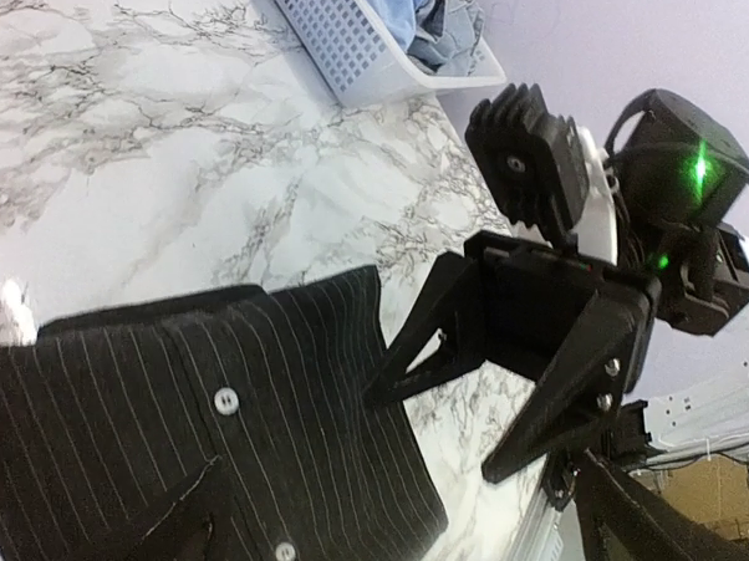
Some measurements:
To get the black pinstriped shirt at (113, 412) out of the picture by the shortest sideways route, do I slide it left or right?

left

Relative to the gripper, which way, left or right in the camera view, is the white button at (227, 402)'s sideways misalignment?

left

